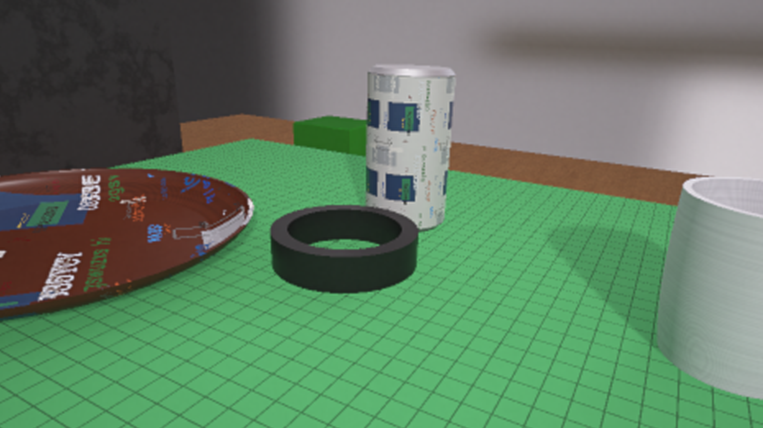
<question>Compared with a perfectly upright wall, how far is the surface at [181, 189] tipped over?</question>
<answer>58 deg</answer>
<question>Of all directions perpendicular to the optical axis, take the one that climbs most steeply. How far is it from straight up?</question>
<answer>19 deg</answer>
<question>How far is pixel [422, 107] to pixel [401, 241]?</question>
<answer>4.2 inches</answer>
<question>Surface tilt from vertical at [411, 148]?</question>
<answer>0 deg</answer>
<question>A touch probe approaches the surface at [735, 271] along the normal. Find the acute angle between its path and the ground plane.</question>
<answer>1 deg</answer>
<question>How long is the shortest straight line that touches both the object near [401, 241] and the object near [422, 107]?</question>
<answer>0.5 inches</answer>
